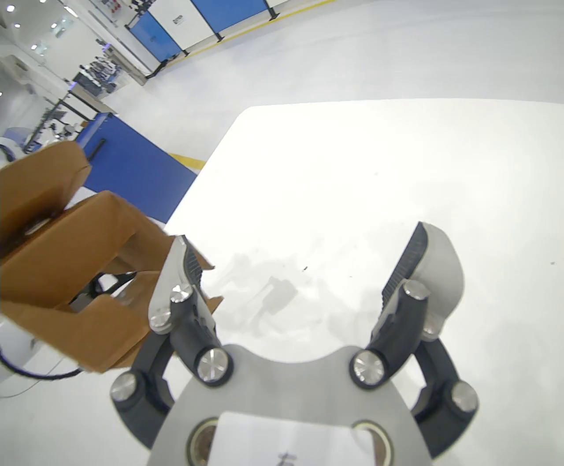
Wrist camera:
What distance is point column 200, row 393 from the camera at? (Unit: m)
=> 0.052 metres
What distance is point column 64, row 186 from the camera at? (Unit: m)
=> 0.110 metres
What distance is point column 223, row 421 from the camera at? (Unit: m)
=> 0.046 metres
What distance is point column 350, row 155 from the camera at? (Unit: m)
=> 0.421 metres
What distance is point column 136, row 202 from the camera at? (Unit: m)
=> 1.287 metres
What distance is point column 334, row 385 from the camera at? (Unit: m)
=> 0.054 metres
